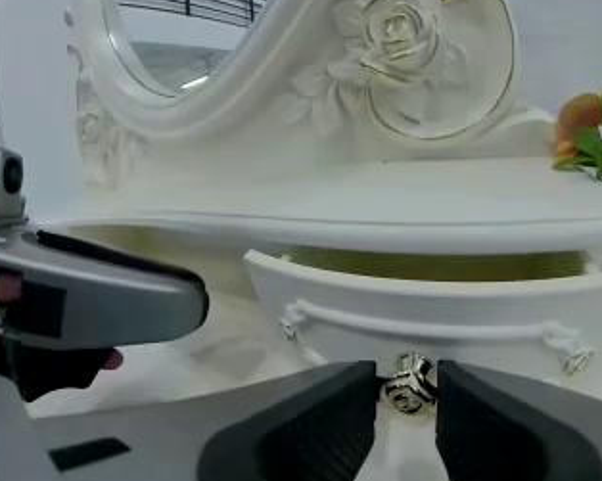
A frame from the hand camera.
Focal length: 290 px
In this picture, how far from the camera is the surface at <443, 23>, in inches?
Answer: It's about 6.0 inches away.
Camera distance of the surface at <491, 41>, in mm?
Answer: Approximately 138 millimetres.
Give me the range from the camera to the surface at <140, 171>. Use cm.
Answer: Estimated at 40.2 centimetres.
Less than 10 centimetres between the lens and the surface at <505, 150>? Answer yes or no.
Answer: no
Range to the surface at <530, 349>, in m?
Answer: 0.080 metres or so.
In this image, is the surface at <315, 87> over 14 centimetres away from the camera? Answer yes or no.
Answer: yes
